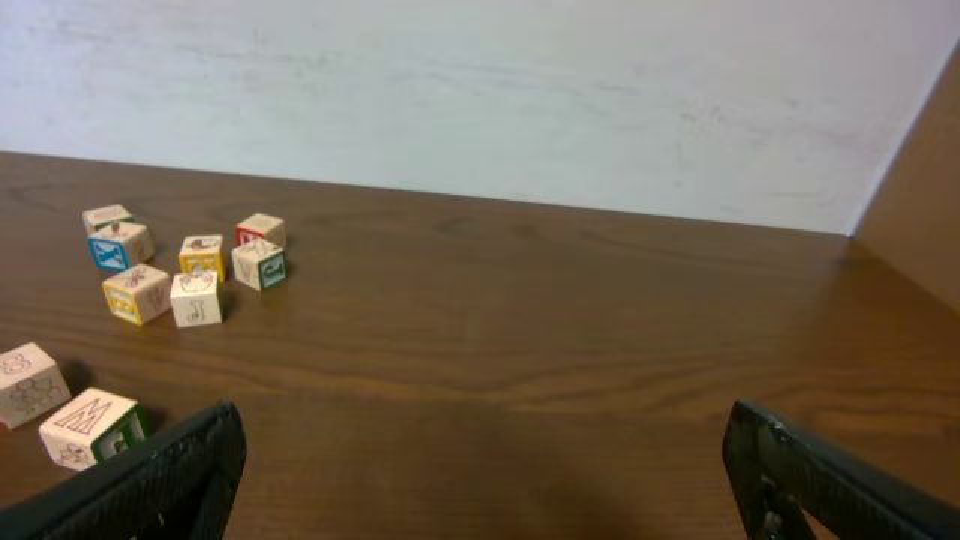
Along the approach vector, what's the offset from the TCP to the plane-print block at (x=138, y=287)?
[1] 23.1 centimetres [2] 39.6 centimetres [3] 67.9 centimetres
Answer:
1
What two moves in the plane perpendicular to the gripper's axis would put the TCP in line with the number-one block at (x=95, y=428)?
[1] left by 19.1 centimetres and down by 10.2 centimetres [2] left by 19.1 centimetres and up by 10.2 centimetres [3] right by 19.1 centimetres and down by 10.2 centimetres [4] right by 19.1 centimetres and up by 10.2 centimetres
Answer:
1
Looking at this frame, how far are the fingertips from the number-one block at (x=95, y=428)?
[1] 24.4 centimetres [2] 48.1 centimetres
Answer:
1
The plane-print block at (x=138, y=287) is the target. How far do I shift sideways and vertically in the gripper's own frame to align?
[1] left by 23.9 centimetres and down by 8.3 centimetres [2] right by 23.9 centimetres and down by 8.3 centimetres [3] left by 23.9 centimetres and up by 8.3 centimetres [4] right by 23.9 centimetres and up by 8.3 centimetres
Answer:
1
